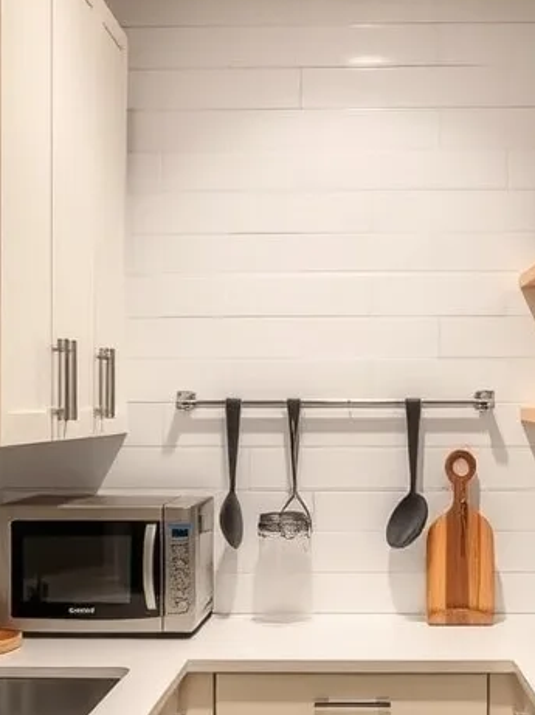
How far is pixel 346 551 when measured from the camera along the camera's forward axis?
3.20 m

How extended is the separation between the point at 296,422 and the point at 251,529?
323 millimetres

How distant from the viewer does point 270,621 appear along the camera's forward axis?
310cm

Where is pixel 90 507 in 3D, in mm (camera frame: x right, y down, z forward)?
(-435, 373, 2917)

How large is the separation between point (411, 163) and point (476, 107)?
0.76 feet

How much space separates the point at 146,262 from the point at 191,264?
12 cm

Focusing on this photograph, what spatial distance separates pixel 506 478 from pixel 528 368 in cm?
31

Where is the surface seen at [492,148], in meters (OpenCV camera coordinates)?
(0.62, -0.57, 3.24)

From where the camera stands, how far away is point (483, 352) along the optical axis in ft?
10.5

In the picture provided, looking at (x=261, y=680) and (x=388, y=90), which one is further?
(x=388, y=90)

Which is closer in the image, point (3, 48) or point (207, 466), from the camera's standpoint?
point (3, 48)

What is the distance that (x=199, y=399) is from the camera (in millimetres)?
3261

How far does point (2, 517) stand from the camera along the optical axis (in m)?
2.92

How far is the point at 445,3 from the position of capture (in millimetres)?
3262

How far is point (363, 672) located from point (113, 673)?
1.83 ft

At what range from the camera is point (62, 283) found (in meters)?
2.51

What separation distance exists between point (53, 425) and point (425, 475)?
1182mm

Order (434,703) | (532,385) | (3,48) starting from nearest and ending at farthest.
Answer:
1. (3,48)
2. (434,703)
3. (532,385)

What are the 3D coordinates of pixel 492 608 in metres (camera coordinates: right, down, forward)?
(0.60, 0.67, 3.09)

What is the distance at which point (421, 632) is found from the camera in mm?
2940

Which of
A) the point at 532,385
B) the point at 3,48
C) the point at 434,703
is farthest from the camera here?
the point at 532,385

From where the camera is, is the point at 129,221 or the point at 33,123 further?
the point at 129,221

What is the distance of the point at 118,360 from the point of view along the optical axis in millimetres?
3083
